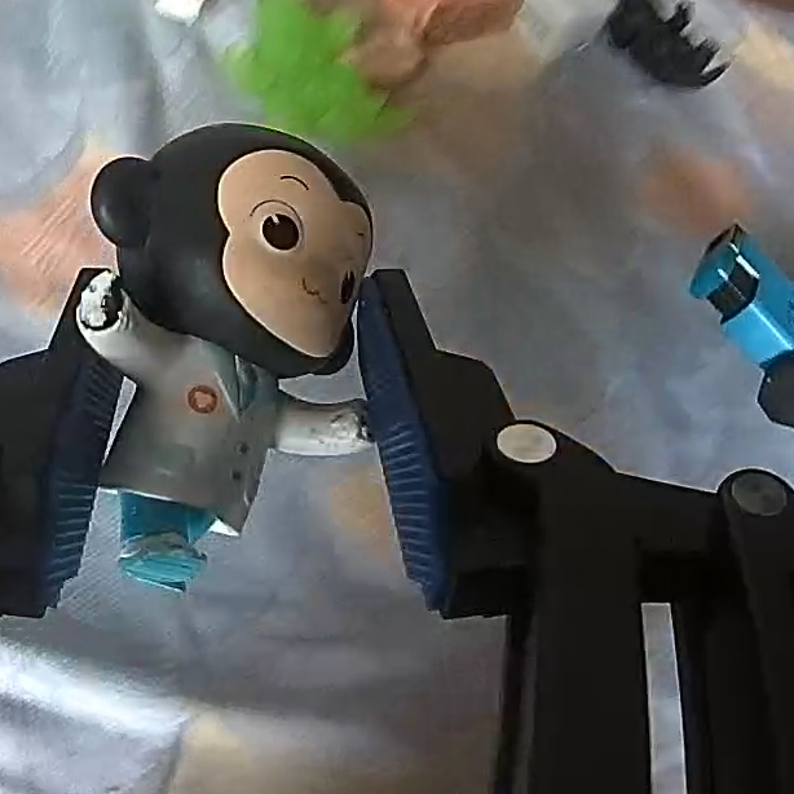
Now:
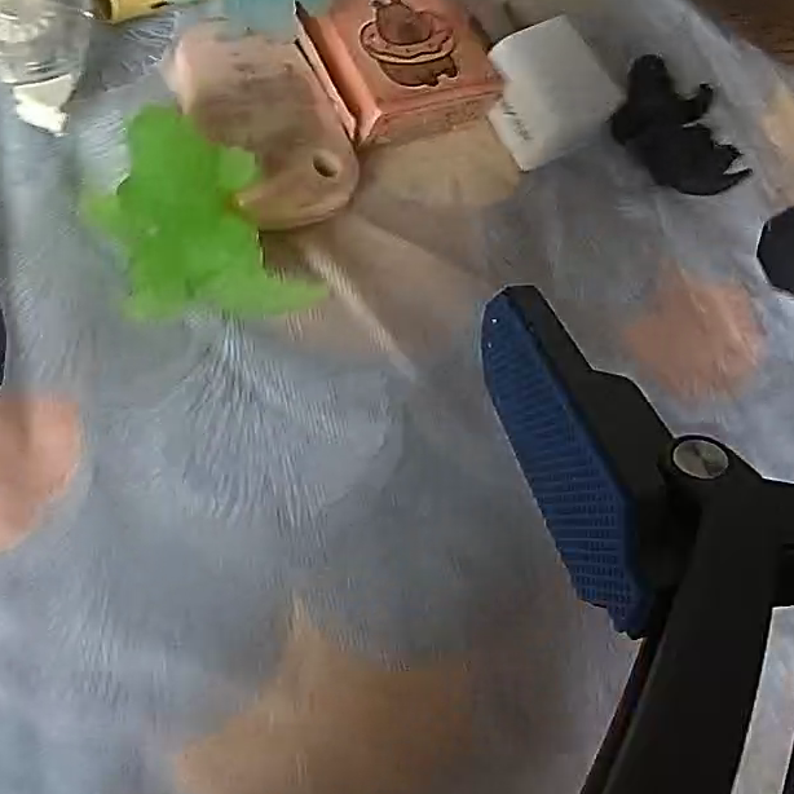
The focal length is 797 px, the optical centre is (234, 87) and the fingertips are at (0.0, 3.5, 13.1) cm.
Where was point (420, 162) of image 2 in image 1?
[465, 54]
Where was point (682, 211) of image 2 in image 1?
[672, 101]
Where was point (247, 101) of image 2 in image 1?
out of view
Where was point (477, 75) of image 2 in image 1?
out of view
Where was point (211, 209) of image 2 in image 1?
[322, 65]
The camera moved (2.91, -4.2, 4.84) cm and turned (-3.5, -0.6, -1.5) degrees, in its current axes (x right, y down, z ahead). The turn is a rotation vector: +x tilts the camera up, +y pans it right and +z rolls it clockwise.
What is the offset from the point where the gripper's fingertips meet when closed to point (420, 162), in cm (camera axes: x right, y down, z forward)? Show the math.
Same point in image 1: (465, 54)
Lens distortion: small
With the camera's turn undone = (465, 54) rotated by (3.5, 0.6, 1.5) degrees = (476, 11)
Disparity in y = 11 - 162 = -151 px
Pixels from centre = 11 - 87 = -76 px
Depth = (focal length · move down - pixels from centre · move ahead) / disparity = (797 · (-4.2) - (-76) · 4.84) / (-151) = (-3347.4 - (-367.84)) / (-151) = -2979.56 / (-151) = 19.7 cm
Right of the camera = (x - centre x) · depth / focal length = (420 - 234) · 19.7 / 797 = 4.6 cm
Down from the camera = (y - centre y) · depth / focal length = (162 - 87) · 19.7 / 797 = 1.9 cm
Offset = (right, down, depth) - fingertips = (4.6, 1.9, 19.7) - (0.0, 3.5, 13.1) = (4.6, -1.6, 6.6) cm
Would the fingertips close on that exact spot? no
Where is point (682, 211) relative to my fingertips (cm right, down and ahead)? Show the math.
Same point in image 1: (672, 101)
Lens distortion: too large to triangulate
Depth ≈ 20.7 cm
Right of the camera ≈ 13.2 cm
Down from the camera ≈ 3.7 cm
Offset = (right, down, depth) - fingertips = (13.2, 3.7, 20.7) - (0.0, 3.5, 13.1) = (13.2, 0.2, 7.6) cm
Would the fingertips close on that exact spot? no
